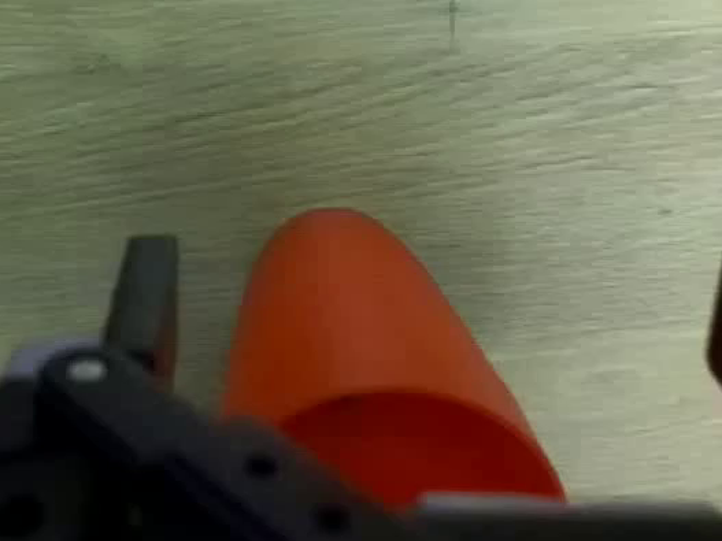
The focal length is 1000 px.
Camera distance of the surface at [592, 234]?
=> Somewhere near 34.9 centimetres.
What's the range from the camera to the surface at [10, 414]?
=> It's 11.3 centimetres away.
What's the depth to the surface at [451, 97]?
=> 32.3 centimetres or so.
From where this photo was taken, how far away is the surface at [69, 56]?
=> Estimated at 30.2 centimetres.
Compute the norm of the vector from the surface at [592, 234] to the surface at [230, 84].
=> Around 13.2 centimetres, point to point.
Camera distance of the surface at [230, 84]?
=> 31.2 centimetres.
